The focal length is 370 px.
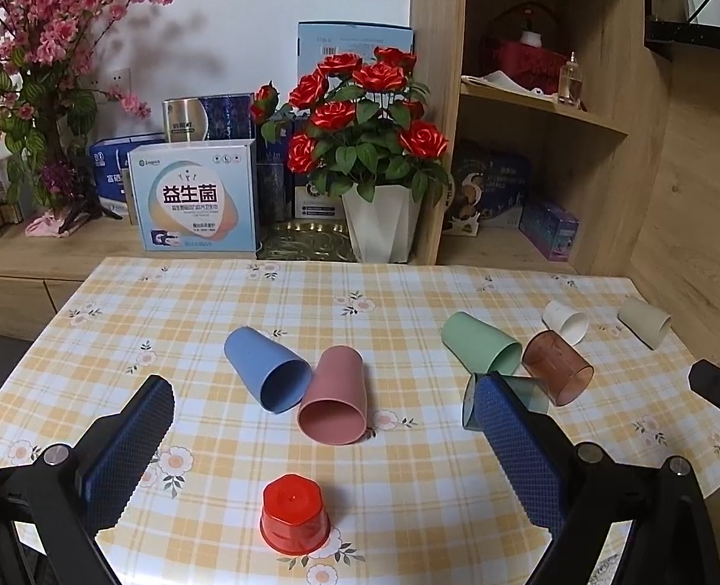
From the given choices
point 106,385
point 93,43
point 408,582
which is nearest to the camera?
point 408,582

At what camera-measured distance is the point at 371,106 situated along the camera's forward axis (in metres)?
0.503

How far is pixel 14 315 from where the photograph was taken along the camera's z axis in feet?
2.290

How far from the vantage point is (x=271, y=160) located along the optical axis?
803 millimetres

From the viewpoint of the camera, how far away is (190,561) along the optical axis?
246 mm

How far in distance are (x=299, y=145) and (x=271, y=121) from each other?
0.250 feet

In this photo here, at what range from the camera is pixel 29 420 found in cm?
31.2

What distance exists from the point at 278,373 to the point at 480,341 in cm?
25.5

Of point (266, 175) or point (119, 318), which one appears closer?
point (119, 318)

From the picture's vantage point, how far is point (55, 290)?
26.27 inches

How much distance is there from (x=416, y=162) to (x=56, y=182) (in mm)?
969

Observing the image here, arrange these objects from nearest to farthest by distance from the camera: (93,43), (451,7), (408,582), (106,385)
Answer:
(408,582) → (106,385) → (451,7) → (93,43)

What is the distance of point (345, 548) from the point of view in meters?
0.283

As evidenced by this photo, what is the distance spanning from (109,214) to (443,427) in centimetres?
102.0

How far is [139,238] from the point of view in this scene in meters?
0.799

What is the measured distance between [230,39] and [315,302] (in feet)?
2.358

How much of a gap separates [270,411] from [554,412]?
362 mm

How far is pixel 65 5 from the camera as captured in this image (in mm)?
428

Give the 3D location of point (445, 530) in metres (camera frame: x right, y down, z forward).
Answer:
(0.088, 0.230, 0.303)

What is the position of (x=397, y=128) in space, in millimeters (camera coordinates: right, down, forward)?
(64, -255, 544)

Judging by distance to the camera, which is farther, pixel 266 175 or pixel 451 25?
pixel 266 175

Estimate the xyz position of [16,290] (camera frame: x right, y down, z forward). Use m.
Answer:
(-0.874, 0.013, 0.656)

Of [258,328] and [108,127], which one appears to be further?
[108,127]
